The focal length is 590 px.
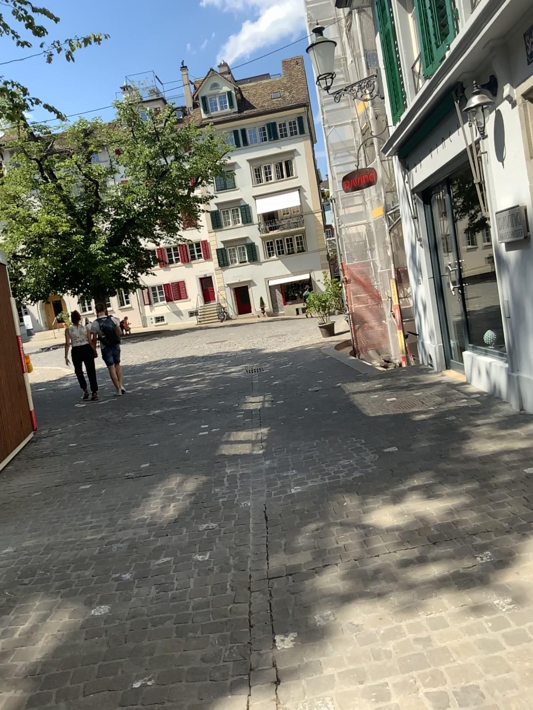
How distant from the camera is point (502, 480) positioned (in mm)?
3652

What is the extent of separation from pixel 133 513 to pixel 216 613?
5.44 ft

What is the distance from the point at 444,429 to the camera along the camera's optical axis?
16.4 feet

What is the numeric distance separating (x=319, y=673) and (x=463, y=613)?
641 millimetres

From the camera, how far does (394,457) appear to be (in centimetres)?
455

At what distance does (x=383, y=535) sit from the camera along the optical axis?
10.7ft

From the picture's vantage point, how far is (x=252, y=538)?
141 inches

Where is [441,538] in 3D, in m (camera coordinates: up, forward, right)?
(-0.96, 3.07, 0.90)

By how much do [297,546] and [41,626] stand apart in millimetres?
1367

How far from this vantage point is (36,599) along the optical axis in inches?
125

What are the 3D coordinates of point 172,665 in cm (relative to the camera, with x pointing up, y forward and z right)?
(-128, 242, -39)

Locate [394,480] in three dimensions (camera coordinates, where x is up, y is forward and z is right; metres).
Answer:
(-0.87, 4.08, 0.87)

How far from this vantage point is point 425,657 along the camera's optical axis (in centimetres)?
217

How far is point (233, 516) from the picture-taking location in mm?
3984

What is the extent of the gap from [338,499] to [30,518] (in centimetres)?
230

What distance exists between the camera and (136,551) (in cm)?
360
